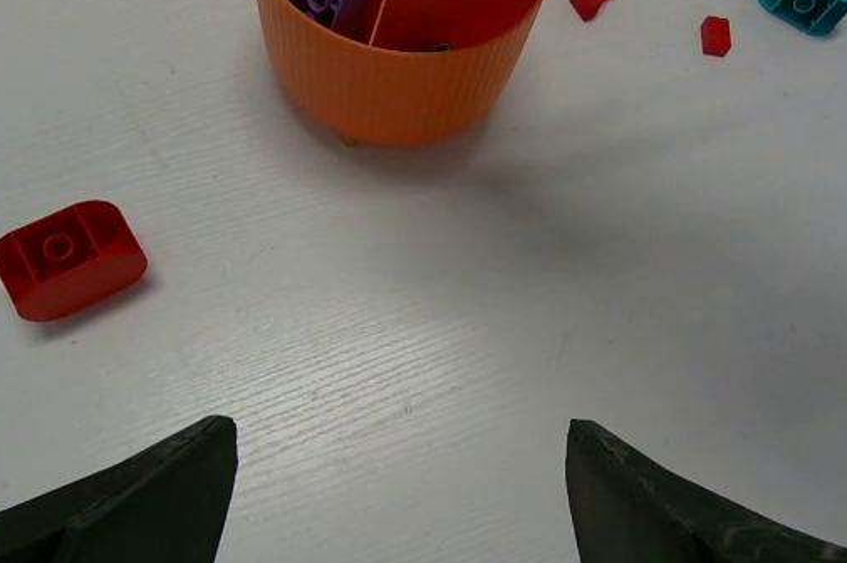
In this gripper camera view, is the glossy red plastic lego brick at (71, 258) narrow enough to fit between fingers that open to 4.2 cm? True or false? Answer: False.
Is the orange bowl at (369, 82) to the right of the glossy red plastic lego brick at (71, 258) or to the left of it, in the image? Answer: Right.
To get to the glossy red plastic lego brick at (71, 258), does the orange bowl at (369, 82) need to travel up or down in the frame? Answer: Down.
